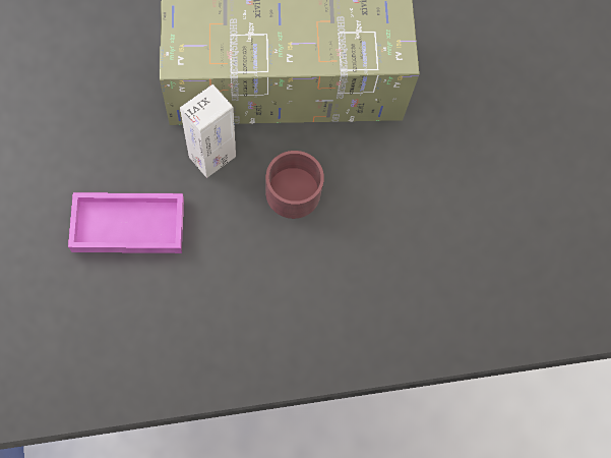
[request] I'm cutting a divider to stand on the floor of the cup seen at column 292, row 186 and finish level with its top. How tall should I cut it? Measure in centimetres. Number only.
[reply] 3
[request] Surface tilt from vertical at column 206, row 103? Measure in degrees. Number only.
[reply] 90
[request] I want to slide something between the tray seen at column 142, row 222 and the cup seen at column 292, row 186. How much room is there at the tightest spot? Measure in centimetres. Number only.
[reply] 8
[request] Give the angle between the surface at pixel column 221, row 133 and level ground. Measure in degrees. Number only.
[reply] 90
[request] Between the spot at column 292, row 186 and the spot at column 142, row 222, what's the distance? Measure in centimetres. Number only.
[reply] 15
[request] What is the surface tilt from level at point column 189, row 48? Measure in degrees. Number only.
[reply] 0
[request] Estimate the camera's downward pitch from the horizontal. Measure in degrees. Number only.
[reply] 70
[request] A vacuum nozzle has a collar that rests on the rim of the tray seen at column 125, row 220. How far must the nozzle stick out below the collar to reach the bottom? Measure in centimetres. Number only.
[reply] 1
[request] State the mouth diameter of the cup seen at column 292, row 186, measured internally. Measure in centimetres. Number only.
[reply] 5
